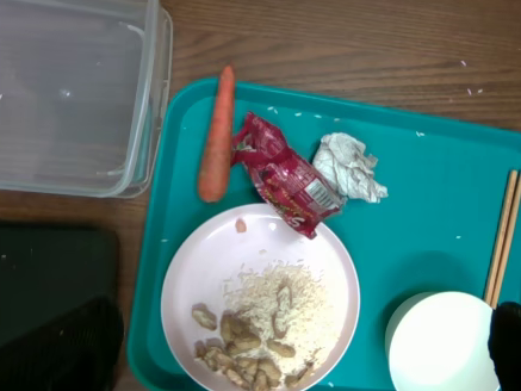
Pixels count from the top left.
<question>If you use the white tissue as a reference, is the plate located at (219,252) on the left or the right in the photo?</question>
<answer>Left.</answer>
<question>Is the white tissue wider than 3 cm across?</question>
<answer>Yes.</answer>
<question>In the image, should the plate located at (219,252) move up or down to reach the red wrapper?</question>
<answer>Up.</answer>
